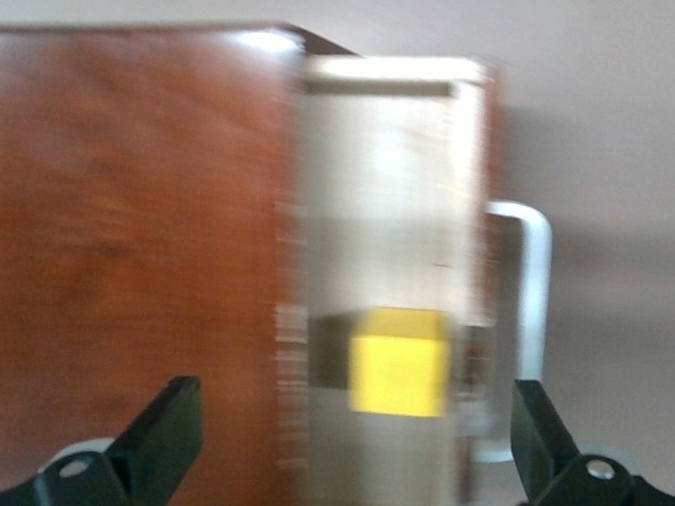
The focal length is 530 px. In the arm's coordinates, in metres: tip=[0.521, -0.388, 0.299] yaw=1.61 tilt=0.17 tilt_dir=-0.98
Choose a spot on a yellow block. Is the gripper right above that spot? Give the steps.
Yellow block: pixel (397, 363)
Spot straight below the gripper: (413, 247)
Error right in the picture ≈ -0.007 m
Error up in the picture ≈ -0.063 m
Picture right, in the arm's axes = (cos(yaw), sin(yaw)) = (cos(1.61), sin(1.61)) = (-0.039, 0.999)
Picture up, in the arm's axes = (-sin(yaw), cos(yaw)) = (-0.999, -0.039)
Move = error right · picture right + error up · picture up = -0.007 · (-0.039, 0.999) + (-0.063) · (-0.999, -0.039) = (0.063, -0.005) m
New position = tip + move = (0.521, -0.388) + (0.063, -0.005) = (0.584, -0.393) m
Length of the move = √(0.063² + (-0.005)²) = 0.063 m
Lined up (within 0.02 m)? 0.063 ≥ 0.02, so no
